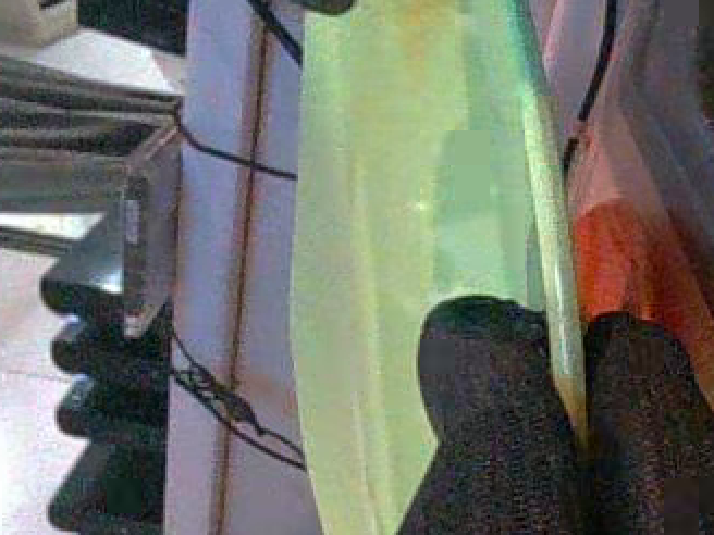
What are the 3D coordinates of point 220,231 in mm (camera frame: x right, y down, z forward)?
(-83, -21, 563)

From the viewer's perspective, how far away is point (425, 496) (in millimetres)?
69

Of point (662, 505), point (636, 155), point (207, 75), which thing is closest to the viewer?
point (662, 505)

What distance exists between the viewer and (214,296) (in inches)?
23.04

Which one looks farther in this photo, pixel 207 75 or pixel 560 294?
pixel 207 75

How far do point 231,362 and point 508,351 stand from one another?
544 mm

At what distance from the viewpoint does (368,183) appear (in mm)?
209

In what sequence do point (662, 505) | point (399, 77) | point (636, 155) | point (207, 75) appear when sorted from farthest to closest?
1. point (207, 75)
2. point (636, 155)
3. point (399, 77)
4. point (662, 505)

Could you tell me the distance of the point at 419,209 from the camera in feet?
0.612

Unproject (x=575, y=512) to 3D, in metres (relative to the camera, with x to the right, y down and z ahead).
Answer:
(0.017, 0.019, 0.065)

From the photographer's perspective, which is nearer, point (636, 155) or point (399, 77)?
point (399, 77)

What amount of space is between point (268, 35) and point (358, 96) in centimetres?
30.9

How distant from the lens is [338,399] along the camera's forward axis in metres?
0.237

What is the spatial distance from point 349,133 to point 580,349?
145 millimetres

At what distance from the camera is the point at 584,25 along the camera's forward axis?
1.565 ft

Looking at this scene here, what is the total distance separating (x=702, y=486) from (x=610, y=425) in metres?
0.011

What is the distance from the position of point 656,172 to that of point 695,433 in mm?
310

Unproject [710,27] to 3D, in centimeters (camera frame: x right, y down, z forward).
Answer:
(14.8, -10.1, 34.9)

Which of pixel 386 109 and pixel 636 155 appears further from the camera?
pixel 636 155

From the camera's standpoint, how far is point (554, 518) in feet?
0.209

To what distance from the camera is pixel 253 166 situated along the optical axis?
539 millimetres

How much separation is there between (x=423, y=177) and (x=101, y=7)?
1.477ft

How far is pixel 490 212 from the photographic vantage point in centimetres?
15.7
